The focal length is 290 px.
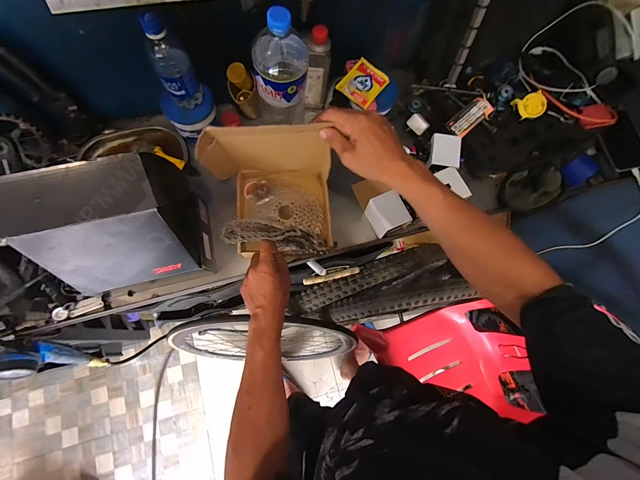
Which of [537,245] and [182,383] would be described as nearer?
[537,245]

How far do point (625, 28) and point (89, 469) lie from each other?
2193mm

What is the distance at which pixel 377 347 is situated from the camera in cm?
99.8

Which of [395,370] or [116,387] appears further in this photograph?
[116,387]

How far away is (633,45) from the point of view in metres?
0.613

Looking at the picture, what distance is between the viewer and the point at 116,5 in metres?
0.430

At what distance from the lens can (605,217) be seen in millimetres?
781

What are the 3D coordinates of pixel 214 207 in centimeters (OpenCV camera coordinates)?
(-24.0, -7.4, 65.5)

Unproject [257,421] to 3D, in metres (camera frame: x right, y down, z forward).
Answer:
(-0.082, 0.237, 0.377)

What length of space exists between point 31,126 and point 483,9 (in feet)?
2.997

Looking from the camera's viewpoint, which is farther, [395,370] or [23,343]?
[395,370]

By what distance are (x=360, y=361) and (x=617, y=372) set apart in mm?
1130

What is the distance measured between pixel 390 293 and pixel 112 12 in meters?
0.780

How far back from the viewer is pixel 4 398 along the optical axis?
1.249 meters

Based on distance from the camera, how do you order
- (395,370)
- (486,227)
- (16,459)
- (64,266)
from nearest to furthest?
(486,227)
(64,266)
(395,370)
(16,459)

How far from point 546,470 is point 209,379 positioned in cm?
139.2

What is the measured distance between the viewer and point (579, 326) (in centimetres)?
28.5

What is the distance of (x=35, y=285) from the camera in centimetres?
56.5

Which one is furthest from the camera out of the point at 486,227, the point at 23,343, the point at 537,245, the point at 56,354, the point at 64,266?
the point at 537,245

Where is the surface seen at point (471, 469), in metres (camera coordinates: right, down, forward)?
(0.124, 0.188, 0.236)

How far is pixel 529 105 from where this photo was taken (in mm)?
631

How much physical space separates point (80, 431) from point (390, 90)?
1.753 meters

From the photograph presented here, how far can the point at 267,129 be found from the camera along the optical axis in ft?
1.325
